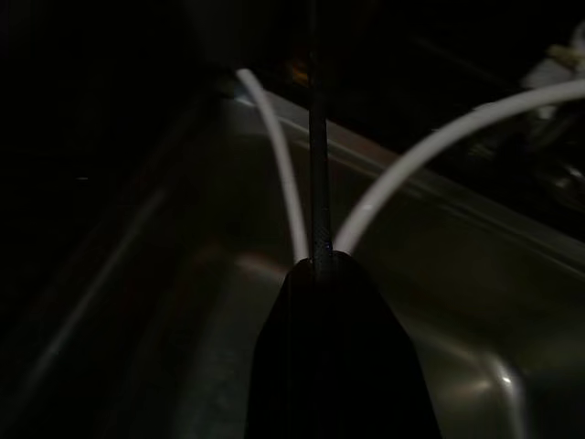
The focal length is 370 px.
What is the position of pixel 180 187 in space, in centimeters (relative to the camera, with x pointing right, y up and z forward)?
(-8.5, 2.1, 28.4)

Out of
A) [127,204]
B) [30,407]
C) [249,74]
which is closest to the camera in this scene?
[30,407]

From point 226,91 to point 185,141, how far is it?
0.204ft

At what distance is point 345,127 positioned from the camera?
0.33 meters

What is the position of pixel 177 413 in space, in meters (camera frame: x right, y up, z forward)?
(-0.110, -0.194, 0.356)

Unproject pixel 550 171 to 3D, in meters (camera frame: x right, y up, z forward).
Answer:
(0.267, 0.044, 0.377)

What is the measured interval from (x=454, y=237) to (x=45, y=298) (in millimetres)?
316

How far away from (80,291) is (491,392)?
49.3 cm

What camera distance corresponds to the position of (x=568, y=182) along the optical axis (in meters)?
0.37

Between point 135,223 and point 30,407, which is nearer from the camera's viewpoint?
point 30,407

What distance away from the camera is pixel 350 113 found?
1.094 ft

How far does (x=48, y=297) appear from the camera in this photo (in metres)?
0.18

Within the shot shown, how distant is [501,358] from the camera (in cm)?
47.1

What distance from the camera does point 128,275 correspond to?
24.4cm

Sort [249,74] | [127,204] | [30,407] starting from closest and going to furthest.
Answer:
[30,407] → [127,204] → [249,74]

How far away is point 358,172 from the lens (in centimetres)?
32.3

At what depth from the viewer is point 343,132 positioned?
315 mm

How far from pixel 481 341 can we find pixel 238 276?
0.32 metres

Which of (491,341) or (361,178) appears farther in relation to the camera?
(491,341)

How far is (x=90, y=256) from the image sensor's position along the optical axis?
20.4 centimetres

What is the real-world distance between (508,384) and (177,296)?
0.43 m

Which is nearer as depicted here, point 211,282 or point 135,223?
point 135,223

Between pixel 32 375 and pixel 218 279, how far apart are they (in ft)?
0.86
